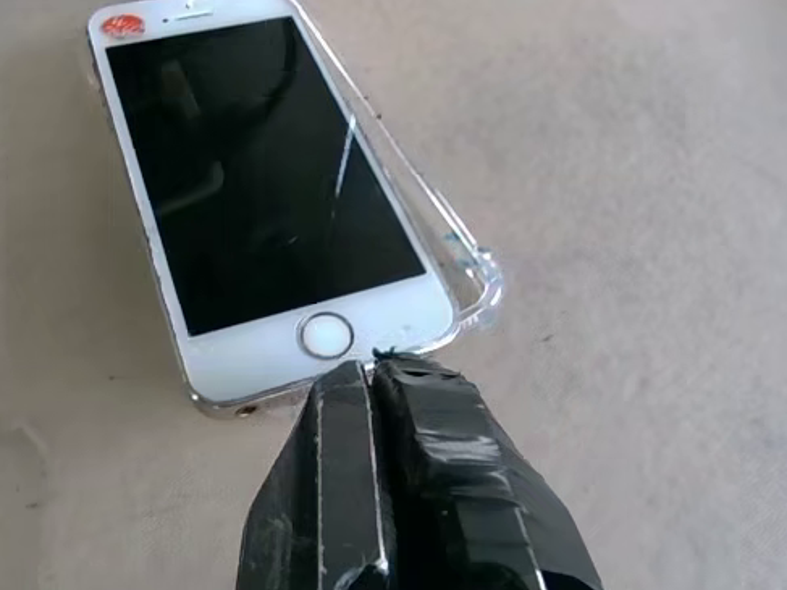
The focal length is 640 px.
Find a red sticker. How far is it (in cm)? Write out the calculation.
Position in the image: (120, 26)
Edges: (102, 26), (144, 26)
Size in the image = 144 - 102 = 42 px
True size ≈ 1.2 cm
Depth = focal length × true size / size in the image = 640 × 1.2 / 42 = 18.3 cm
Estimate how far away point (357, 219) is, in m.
0.15
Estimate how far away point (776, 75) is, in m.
0.18
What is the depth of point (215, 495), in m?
0.14
